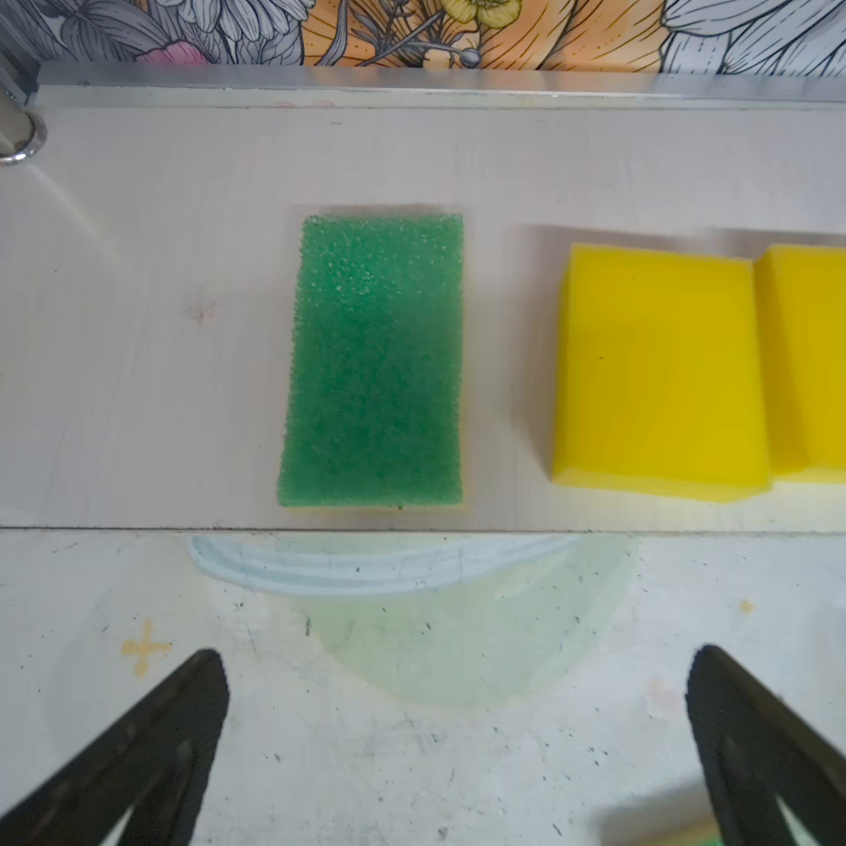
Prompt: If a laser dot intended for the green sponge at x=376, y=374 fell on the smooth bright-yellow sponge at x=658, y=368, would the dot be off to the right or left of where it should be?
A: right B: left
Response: A

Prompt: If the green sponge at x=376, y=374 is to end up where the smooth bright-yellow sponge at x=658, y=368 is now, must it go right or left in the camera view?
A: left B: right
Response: B

